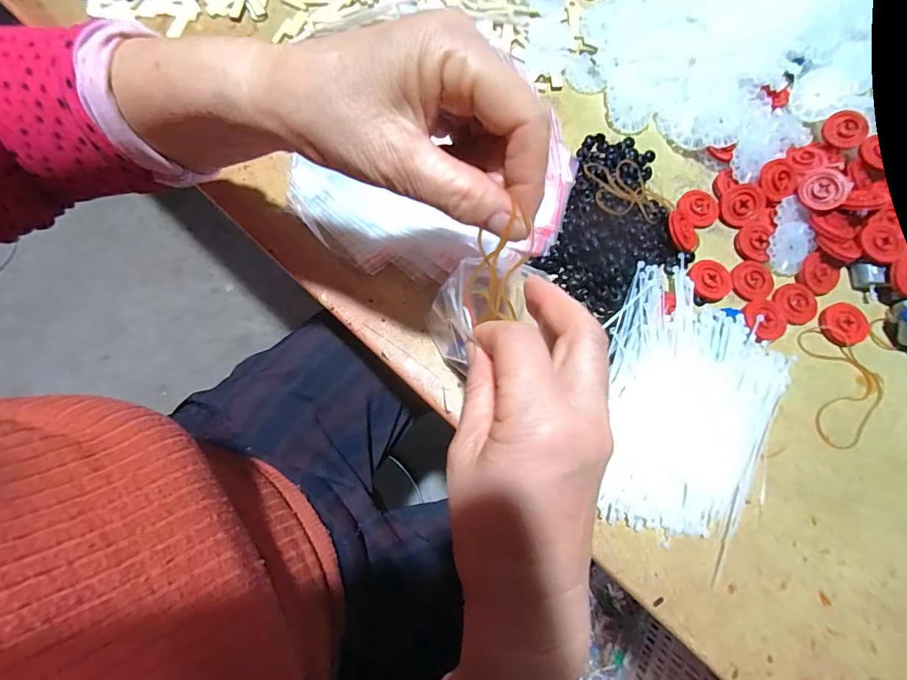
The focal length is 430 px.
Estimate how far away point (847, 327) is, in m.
0.33
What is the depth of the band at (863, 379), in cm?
32.3
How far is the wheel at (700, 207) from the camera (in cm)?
35.5
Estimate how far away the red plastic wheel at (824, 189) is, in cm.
33.8
